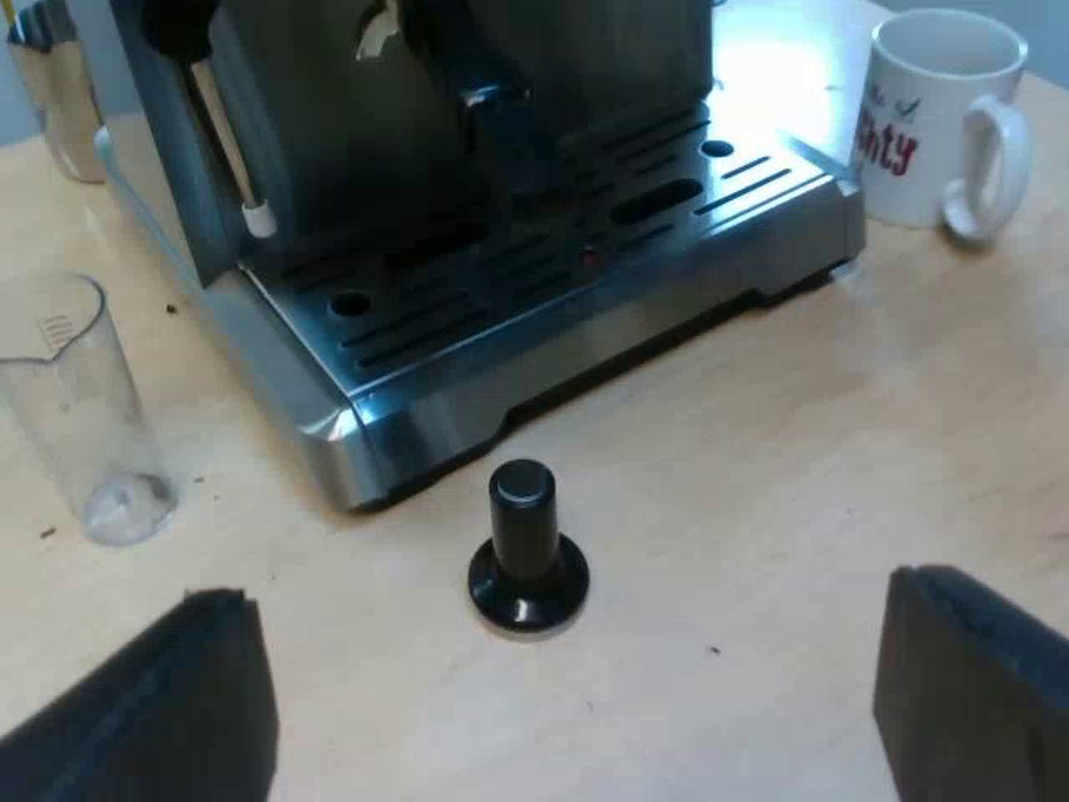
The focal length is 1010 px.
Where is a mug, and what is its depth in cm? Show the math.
Position in the image: (936, 117)
Edges: (861, 109), (1027, 138)
Size in the image = √((1027 - 861)² + (138 - 109)²) = 169 px
Real size ≈ 9.3 cm
Depth = focal length × real size / size in the image = 1010 × 9.3 / 169 = 55.6 cm
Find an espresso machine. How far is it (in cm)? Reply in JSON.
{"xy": [418, 101], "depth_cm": 48.0}
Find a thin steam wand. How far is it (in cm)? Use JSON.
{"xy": [226, 142], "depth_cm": 42.7}
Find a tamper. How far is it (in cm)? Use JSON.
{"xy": [525, 543], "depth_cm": 37.6}
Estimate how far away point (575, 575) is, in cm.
41.1
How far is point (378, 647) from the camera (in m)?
0.40
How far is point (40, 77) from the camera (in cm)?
59.4
